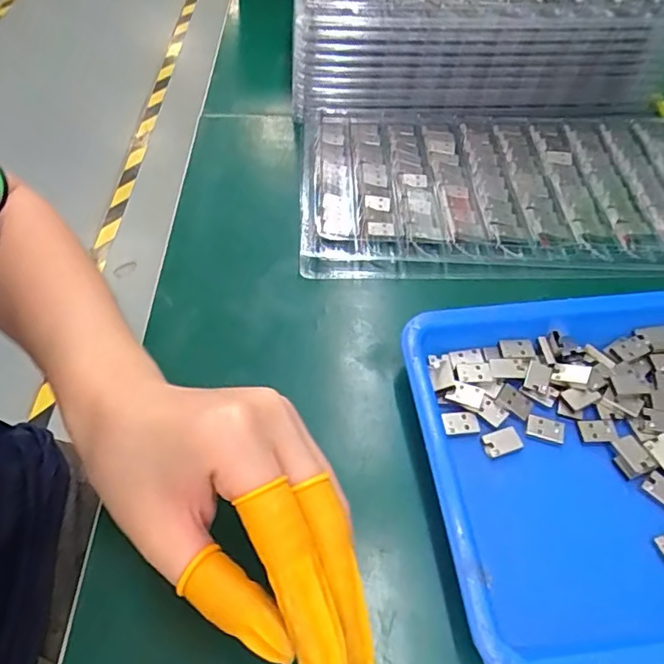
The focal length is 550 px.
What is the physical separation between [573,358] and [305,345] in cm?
14.6

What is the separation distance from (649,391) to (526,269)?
102mm

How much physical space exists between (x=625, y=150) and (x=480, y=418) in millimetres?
261

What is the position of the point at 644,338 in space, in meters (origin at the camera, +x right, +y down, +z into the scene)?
(0.173, 0.004, 0.308)

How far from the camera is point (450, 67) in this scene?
0.42m

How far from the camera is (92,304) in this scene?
0.909 feet

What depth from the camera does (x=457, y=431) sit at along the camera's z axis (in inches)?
11.00

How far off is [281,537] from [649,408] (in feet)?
0.69

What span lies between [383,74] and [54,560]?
419 mm

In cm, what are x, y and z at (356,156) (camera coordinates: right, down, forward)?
(1.8, -13.3, 41.3)

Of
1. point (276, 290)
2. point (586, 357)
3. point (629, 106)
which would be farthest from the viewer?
point (629, 106)

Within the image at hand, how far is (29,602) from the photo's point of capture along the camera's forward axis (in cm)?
33.1

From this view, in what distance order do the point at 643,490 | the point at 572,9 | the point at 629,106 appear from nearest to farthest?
the point at 643,490, the point at 572,9, the point at 629,106

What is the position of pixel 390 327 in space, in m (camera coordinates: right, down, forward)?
(0.034, -0.003, 0.326)

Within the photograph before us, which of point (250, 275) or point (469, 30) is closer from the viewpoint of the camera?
point (250, 275)

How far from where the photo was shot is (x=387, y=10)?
1.286 ft

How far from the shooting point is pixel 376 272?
0.35 m

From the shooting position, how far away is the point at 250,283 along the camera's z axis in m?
0.35

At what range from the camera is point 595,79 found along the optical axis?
16.87 inches

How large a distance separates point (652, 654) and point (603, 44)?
39.7 centimetres

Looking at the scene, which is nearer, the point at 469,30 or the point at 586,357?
the point at 586,357

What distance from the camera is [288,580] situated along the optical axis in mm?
171

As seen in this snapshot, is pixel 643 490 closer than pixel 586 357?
Yes
